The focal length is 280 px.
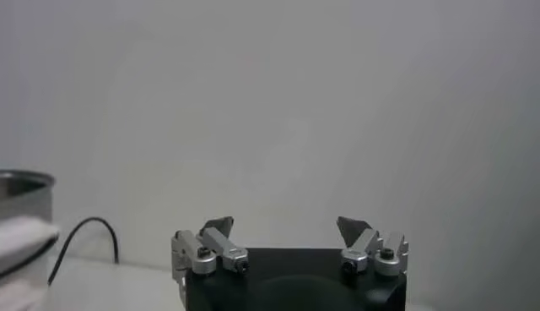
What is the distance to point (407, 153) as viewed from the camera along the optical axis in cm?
47.3

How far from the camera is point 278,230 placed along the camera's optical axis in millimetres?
524

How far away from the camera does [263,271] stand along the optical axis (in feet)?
0.472

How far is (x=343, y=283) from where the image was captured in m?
0.136

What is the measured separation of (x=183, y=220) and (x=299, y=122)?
0.988 ft

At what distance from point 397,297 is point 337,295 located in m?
0.032

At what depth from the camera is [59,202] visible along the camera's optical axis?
60.0 cm

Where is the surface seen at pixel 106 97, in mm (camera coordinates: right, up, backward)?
(-338, 120, -557)

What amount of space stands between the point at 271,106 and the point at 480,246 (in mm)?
439

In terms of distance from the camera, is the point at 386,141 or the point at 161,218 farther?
the point at 161,218

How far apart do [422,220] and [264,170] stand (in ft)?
0.961

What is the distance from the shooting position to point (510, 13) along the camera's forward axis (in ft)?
1.383

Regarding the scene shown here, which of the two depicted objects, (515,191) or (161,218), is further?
(161,218)

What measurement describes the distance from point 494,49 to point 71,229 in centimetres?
87.5

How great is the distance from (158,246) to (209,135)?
0.257 meters

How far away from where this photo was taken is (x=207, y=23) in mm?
506

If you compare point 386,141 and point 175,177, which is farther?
point 175,177

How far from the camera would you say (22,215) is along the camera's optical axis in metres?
0.267

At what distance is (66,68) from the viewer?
0.568 meters

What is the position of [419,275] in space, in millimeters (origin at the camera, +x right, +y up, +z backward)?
(264, -213, -494)

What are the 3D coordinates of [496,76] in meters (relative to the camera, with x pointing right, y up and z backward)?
(0.357, 0.128, -0.438)
